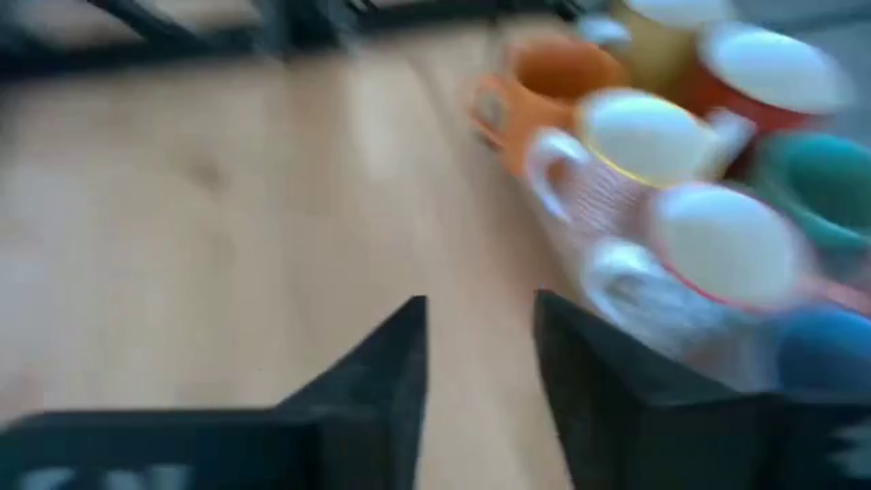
is the green mug left of the jaws
Write 1 for yes and 0 for no. -> 0
How far must I push the gripper forward so the fingertips line up with the green mug? -> 22.0 cm
